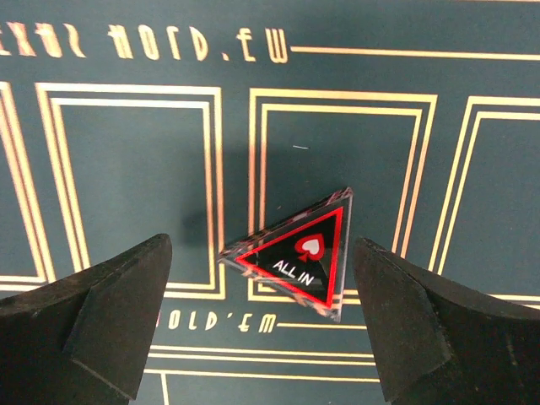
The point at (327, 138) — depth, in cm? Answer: 14.6cm.
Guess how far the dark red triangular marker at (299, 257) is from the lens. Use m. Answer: 0.159m.
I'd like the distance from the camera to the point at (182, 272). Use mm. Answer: 173mm.
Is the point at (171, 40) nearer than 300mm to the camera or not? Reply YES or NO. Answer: YES.
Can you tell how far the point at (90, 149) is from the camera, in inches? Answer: 5.9in.
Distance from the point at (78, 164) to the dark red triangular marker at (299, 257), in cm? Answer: 11.2cm.
